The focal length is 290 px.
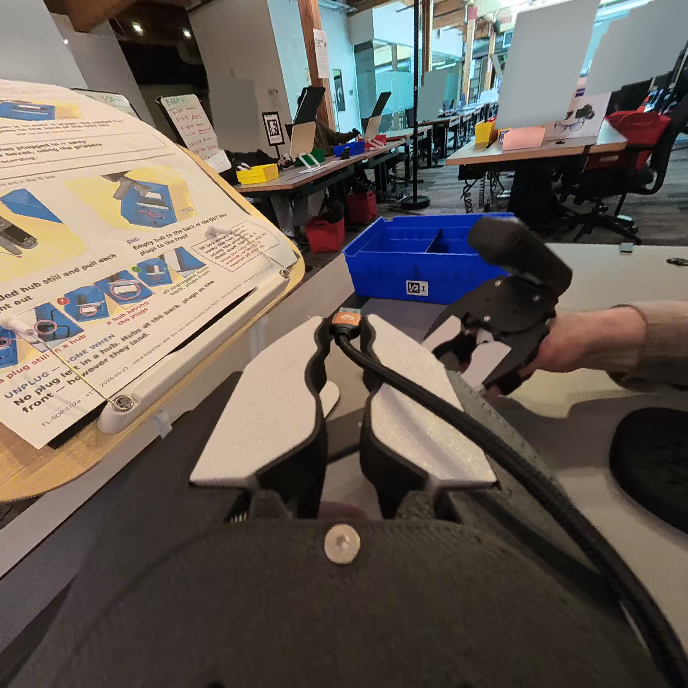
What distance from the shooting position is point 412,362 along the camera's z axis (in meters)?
0.097

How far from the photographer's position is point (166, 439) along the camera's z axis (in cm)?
7.2

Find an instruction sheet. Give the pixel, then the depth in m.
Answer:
(111, 260), 0.241 m

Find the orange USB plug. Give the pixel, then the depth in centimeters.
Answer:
(346, 320), 13.6 centimeters

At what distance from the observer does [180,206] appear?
30.3cm

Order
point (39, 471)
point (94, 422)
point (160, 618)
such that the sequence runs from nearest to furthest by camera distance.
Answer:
point (160, 618), point (39, 471), point (94, 422)

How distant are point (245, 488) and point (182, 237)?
29.9 centimetres

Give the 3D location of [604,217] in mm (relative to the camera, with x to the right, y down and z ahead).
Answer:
(1919, -931, 2128)

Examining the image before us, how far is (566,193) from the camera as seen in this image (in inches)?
92.33

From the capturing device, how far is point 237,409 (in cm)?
8.0

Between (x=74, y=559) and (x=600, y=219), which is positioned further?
(x=600, y=219)

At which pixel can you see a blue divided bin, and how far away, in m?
(383, 275), 0.548 m

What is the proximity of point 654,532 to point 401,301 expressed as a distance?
434 mm

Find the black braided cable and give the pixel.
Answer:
(428,394)

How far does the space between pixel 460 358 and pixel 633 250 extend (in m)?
0.569

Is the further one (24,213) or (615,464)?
(615,464)

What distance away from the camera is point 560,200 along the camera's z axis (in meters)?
2.498

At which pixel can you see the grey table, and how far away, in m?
(610, 268), 0.546 m

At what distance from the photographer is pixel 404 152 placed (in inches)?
173.16

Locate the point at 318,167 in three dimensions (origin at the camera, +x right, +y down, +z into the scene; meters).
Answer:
(-0.230, -1.562, 2.556)

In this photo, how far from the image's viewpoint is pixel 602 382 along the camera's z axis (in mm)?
355

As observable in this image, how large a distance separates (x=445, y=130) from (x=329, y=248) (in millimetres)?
3800
